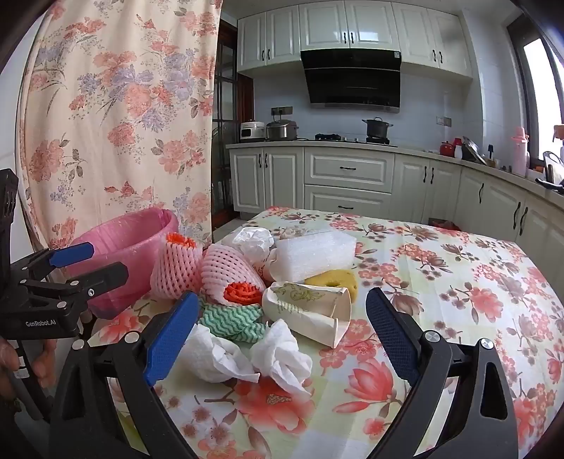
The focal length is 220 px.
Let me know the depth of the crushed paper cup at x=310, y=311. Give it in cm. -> Around 23.7 cm
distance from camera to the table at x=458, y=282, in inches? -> Around 10.7 in
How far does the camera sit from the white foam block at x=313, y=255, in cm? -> Around 26.5 cm
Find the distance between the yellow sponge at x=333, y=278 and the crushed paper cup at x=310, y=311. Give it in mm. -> Around 54 mm
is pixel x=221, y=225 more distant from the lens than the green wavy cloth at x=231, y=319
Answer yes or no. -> Yes
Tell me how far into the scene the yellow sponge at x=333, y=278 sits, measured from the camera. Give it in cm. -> Around 26.7 cm
